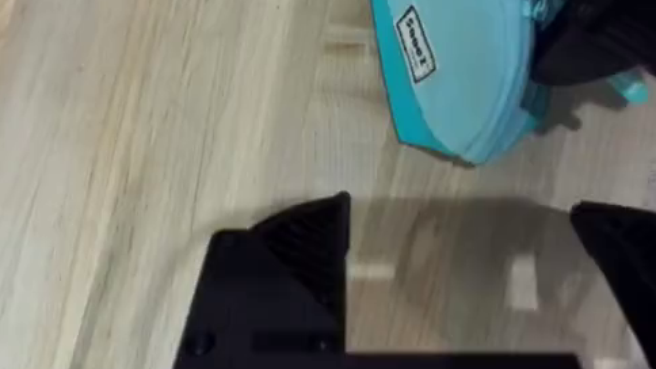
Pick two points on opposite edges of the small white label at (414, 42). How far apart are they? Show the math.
Real span ~ 3.3 cm
Edges: (405, 13), (426, 77)
Span in the image = sqrt((426 - 405)**2 + (77 - 13)**2) = 67 px
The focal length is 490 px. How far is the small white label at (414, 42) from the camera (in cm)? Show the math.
Depth = focal length * real span / span in the image = 490 * 3.3 / 67 = 24.1 cm
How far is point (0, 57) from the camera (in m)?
0.28
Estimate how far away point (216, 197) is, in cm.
26.9
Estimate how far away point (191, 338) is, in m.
0.13
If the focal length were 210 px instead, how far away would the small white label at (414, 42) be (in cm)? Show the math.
Depth = focal length * real span / span in the image = 210 * 3.3 / 67 = 10.3 cm
